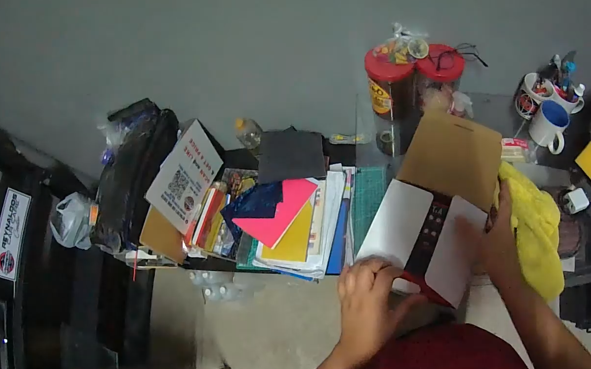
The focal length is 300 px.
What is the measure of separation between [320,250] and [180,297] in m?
1.306

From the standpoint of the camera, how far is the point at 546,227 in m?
0.433

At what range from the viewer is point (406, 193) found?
437mm

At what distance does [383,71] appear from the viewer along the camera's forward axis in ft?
1.879

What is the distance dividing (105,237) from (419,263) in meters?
0.830

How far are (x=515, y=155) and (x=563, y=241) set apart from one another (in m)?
0.346

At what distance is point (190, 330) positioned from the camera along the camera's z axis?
1583 millimetres

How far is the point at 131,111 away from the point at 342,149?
28.04 inches

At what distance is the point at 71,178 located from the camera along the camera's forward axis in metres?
1.634

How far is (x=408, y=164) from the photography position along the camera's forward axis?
1.464 feet

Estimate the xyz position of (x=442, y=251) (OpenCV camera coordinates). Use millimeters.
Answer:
(198, 87, 365)

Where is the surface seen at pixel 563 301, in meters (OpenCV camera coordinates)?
(1.326, 0.537, 0.964)

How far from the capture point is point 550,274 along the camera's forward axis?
0.434m

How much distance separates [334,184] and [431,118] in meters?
0.399

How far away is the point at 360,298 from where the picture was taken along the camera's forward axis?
367 millimetres

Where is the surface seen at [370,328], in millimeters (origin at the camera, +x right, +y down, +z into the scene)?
(94, 184, 347)

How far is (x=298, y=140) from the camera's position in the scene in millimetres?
944

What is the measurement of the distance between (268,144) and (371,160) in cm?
33.5
